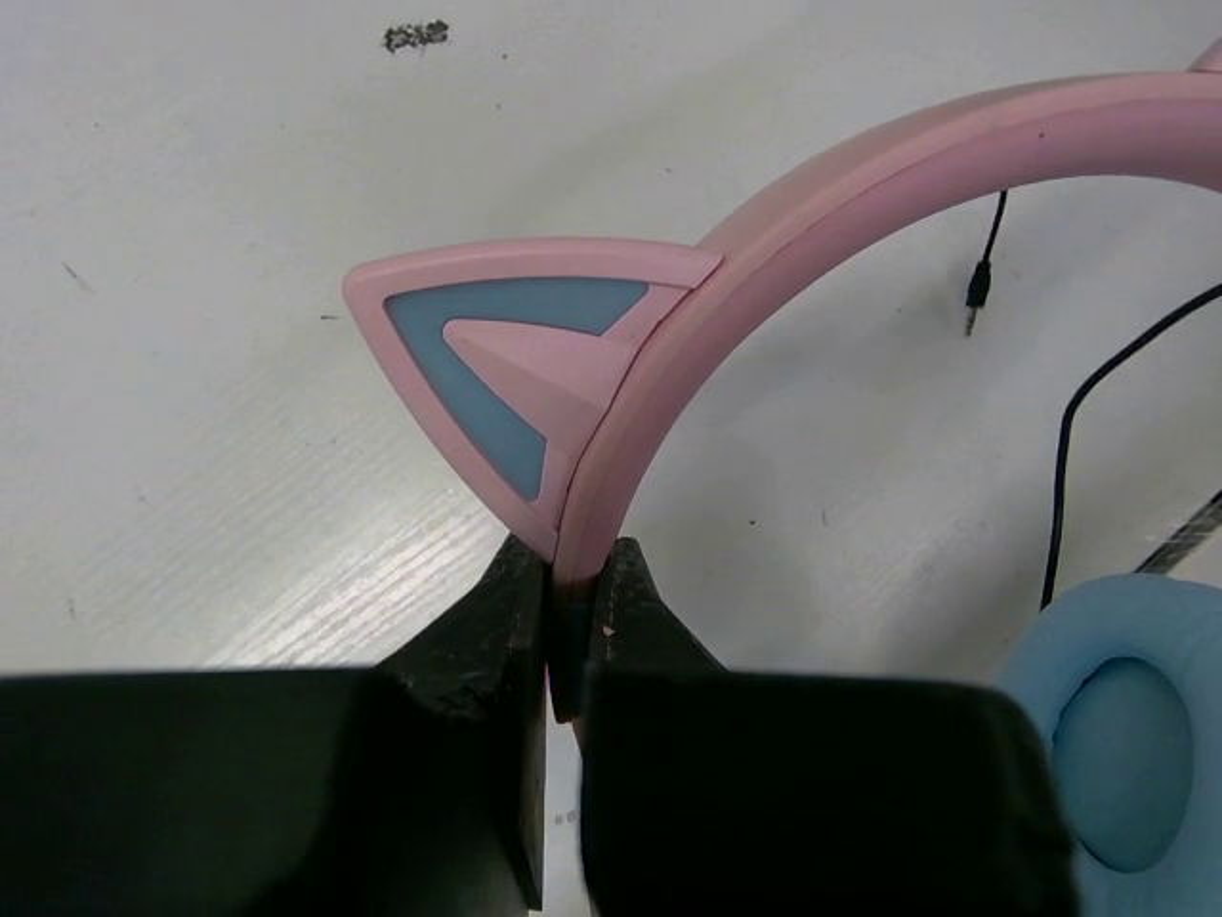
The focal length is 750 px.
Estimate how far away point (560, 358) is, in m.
0.107
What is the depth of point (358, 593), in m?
0.301
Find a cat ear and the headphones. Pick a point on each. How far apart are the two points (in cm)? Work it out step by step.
Cat ear: at (506, 342), depth: about 10.7 cm
Headphones: at (545, 358), depth: about 10.8 cm
Gap across the image: about 0.6 cm
Depth gap = 10.8 - 10.7 = 0.1 cm
Total distance = sqrt(gap across the image^2 + depth gap^2) = sqrt(0.6^2 + 0.1^2) = 0.6 cm
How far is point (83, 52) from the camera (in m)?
0.309
